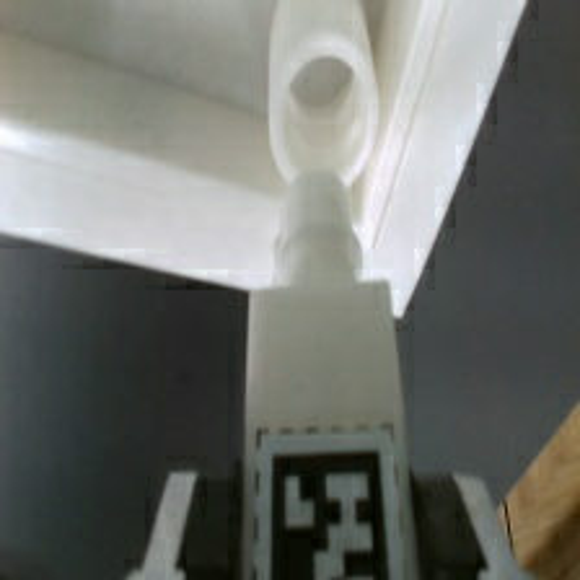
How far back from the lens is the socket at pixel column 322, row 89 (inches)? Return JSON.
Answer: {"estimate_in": 5.7}
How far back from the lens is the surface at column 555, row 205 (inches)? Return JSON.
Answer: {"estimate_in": 7.1}
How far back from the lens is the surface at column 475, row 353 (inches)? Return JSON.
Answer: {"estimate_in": 8.7}
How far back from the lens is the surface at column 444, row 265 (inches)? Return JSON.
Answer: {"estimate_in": 7.6}
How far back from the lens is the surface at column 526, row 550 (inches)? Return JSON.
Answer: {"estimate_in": 81.6}
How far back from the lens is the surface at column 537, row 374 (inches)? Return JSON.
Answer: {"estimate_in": 9.1}
